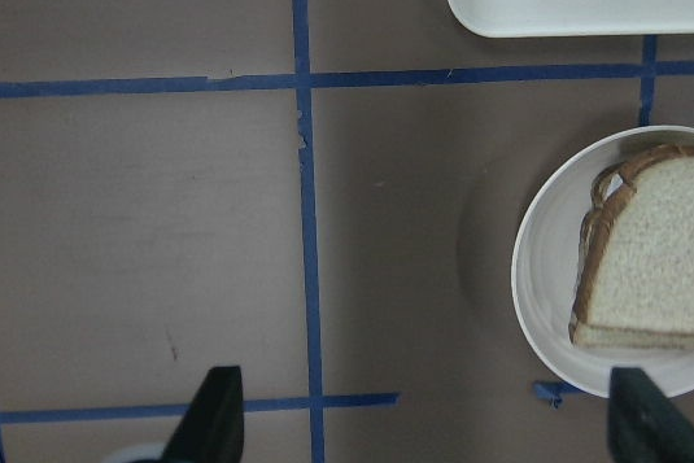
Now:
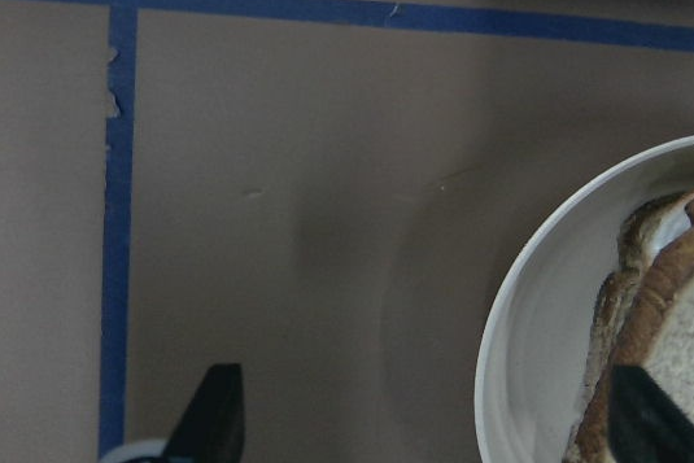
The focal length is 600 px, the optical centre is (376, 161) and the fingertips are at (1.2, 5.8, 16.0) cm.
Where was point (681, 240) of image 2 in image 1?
[617, 190]
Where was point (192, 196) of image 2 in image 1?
[347, 187]
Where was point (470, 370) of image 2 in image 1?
[509, 276]
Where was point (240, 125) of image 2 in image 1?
[369, 146]
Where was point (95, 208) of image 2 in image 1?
[296, 197]
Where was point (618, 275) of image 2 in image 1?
[591, 213]
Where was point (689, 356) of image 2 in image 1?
[627, 254]
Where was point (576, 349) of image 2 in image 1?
[571, 258]
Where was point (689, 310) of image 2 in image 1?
[623, 228]
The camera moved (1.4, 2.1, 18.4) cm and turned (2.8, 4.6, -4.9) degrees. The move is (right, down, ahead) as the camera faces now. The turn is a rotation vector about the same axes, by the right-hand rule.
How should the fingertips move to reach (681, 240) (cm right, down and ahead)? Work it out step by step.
Match in image 1: (617, 190)
Lens distortion: small
With the camera's turn undone = (617, 190) rotated by (-2.8, -4.6, 4.9) degrees = (559, 236)
Parallax in x = 559 - 681 = -122 px
Pixels from centre = 559 - 376 = 183 px
Depth = (focal length × move right - pixels from centre × move ahead) / parallax = (600 × 1.4 - 183 × 18.4) / (-122) = (840 - 3367.2) / (-122) = -2527.2 / (-122) = 20.7 cm
Right of the camera = (x - centre x) × depth / focal length = (681 - 376) × 20.7 / 600 = 10.5 cm
Down from the camera = (y - centre y) × depth / focal length = (240 - 161) × 20.7 / 600 = 2.7 cm
From the fingertips = (right, down, depth) - fingertips = (10.5, 2.7, 20.7) - (1.2, 5.8, 16.0) = (9.3, -3.1, 4.7) cm
Between the fingers? no
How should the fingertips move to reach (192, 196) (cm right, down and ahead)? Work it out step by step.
Match in image 1: (347, 187)
Lens distortion: small
With the camera's turn undone = (347, 187) rotated by (-2.8, -4.6, 4.9) degrees = (295, 212)
Parallax in x = 295 - 192 = 103 px
Pixels from centre = 295 - 376 = -81 px
Depth = (focal length × move right - pixels from centre × move ahead) / parallax = (600 × 1.4 - (-81) × 18.4) / 103 = (840 - (-1490.4)) / 103 = 2330.4 / 103 = 22.6 cm
Right of the camera = (x - centre x) × depth / focal length = (192 - 376) × 22.6 / 600 = -6.9 cm
Down from the camera = (y - centre y) × depth / focal length = (196 - 161) × 22.6 / 600 = 1.3 cm
From the fingertips = (right, down, depth) - fingertips = (-6.9, 1.3, 22.6) - (1.2, 5.8, 16.0) = (-8.1, -4.5, 6.6) cm
Between the fingers? no
